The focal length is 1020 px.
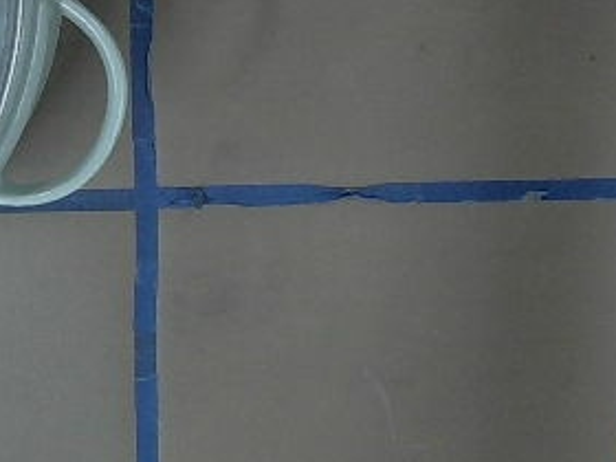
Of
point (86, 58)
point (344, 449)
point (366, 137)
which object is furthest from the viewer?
point (344, 449)

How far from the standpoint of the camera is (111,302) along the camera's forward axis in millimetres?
456

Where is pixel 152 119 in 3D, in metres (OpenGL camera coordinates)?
(-0.067, 0.048, -0.440)

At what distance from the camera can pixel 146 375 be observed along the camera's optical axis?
1.532ft

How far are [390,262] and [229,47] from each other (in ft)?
0.403

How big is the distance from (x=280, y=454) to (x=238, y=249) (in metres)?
0.100

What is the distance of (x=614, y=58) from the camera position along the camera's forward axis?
1.537ft

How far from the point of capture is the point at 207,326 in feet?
1.530

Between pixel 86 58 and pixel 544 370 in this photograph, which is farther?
pixel 544 370

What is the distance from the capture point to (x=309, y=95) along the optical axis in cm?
44.9

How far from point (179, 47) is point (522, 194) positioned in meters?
0.170

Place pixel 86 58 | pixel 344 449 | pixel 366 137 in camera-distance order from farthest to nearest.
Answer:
pixel 344 449 > pixel 366 137 > pixel 86 58

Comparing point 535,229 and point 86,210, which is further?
point 535,229

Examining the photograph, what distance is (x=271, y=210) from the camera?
45.8 centimetres

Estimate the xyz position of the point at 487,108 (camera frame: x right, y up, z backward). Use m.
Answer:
(0.080, 0.055, -0.464)

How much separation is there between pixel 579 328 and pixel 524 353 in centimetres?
2.8

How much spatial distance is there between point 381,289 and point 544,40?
13.3 cm

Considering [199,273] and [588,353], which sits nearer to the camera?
[199,273]

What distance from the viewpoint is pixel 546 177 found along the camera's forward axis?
1.564ft

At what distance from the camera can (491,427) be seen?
502mm

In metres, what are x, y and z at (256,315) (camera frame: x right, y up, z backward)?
(-0.024, -0.038, -0.469)

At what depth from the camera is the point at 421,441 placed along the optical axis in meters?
0.498

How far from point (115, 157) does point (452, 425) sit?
20.2cm
